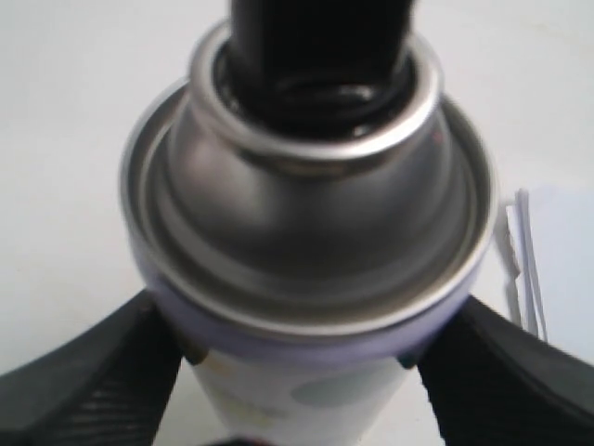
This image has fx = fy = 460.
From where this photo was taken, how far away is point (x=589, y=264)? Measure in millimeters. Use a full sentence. The distance from the camera to point (x=589, y=264) is 247 millimeters.
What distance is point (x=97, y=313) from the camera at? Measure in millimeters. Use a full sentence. From the lens, point (x=97, y=313) is about 247 millimeters away.
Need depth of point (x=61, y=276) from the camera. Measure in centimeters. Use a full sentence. In this image, the depth of point (x=61, y=276) is roughly 25.9 centimeters.
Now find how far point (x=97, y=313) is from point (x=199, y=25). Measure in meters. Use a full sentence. The distance from point (x=199, y=25) to point (x=97, y=313) is 0.244 meters.
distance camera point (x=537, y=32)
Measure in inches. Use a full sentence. The estimated depth of point (x=537, y=32) from the camera is 14.0 inches.
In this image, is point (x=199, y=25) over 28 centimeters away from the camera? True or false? true
